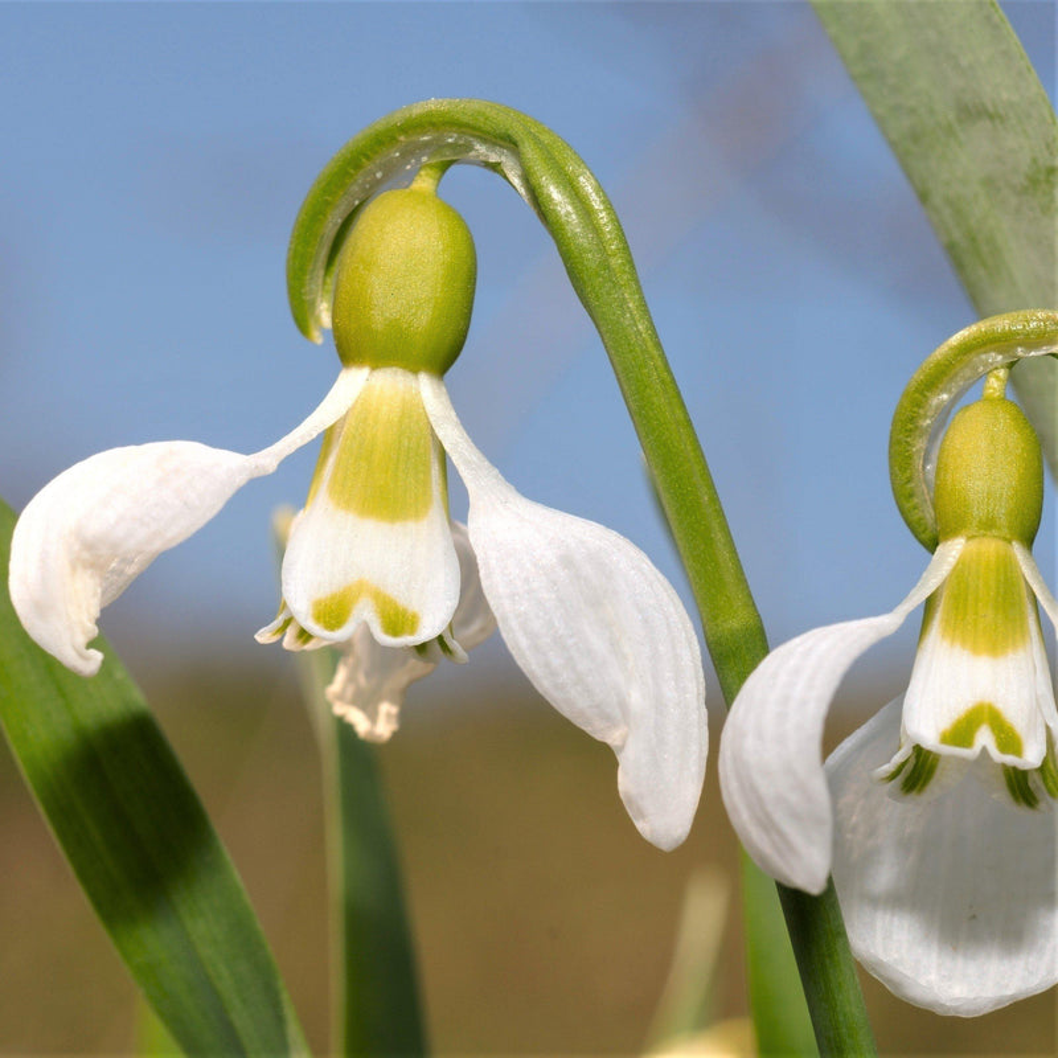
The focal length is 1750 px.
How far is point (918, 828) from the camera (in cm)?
8.2
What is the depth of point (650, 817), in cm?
7.2
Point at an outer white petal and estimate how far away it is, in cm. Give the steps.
Location: (591, 632)
Edges: (425, 374), (694, 807)
Apparent size = sqrt((694 - 425)**2 + (807 - 374)**2) = 510 px
Actual size ~ 2.2 cm
Distance from the camera = focal length * actual size / apparent size = 1750 * 2.2 / 510 = 7.5 cm
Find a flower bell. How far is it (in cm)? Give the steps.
Location: (401, 537)
Edges: (105, 452), (702, 675)
Apparent size = sqrt((702 - 105)**2 + (675 - 452)**2) = 637 px
Actual size ~ 2.9 cm
Distance from the camera = focal length * actual size / apparent size = 1750 * 2.9 / 637 = 8.0 cm
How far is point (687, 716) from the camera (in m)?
0.073
